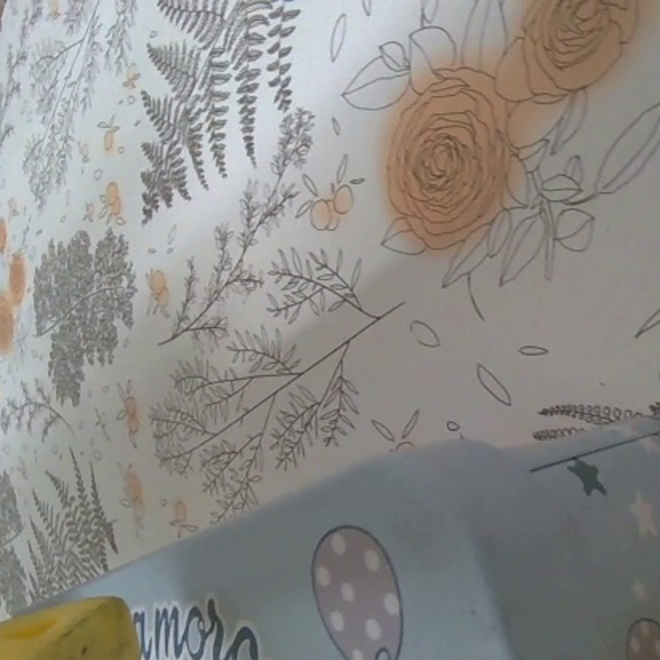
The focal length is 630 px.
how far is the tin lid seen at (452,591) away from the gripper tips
1.3in
